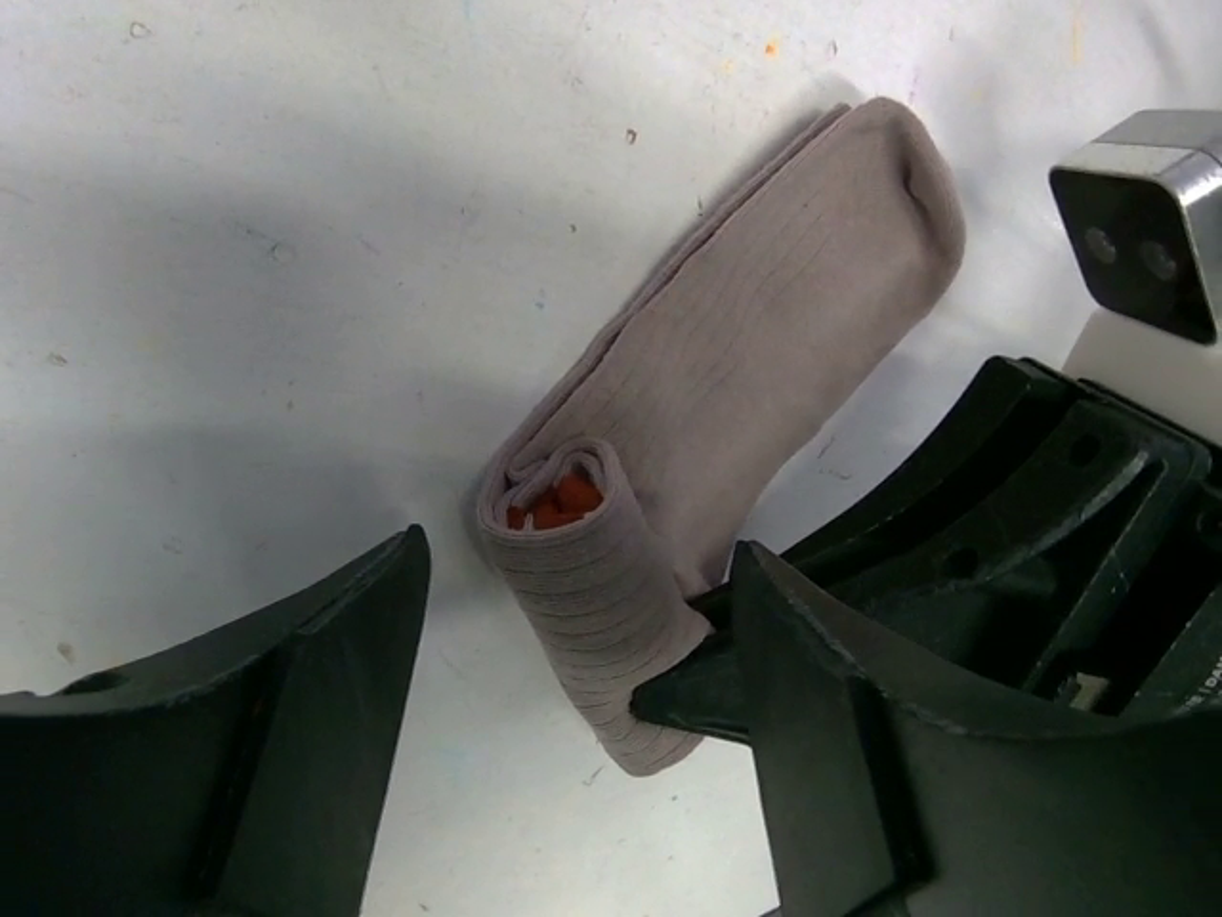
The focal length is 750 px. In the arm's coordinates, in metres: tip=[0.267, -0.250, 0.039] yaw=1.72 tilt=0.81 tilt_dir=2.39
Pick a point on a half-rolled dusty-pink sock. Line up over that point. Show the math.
Half-rolled dusty-pink sock: pixel (757, 329)
Going straight down, the gripper lands at: (557, 537)
Offset right in the image ≈ 0.075 m
Offset up in the image ≈ 0.030 m
Image right, in the arm's axes = (cos(yaw), sin(yaw)) = (cos(1.72), sin(1.72)) = (-0.149, 0.989)
Image up, in the arm's axes = (-sin(yaw), cos(yaw)) = (-0.989, -0.149)
Move = offset right * image right + offset up * image up = 0.075 * (-0.149, 0.989) + 0.030 * (-0.989, -0.149) = (-0.041, 0.070) m
Goal = tip + move = (0.267, -0.250) + (-0.041, 0.070) = (0.226, -0.180) m
Length of the move = sqrt((-0.041)^2 + 0.070^2) = 0.081 m
Lined up already (within 0.02 m)? 0.081 >= 0.02, so no
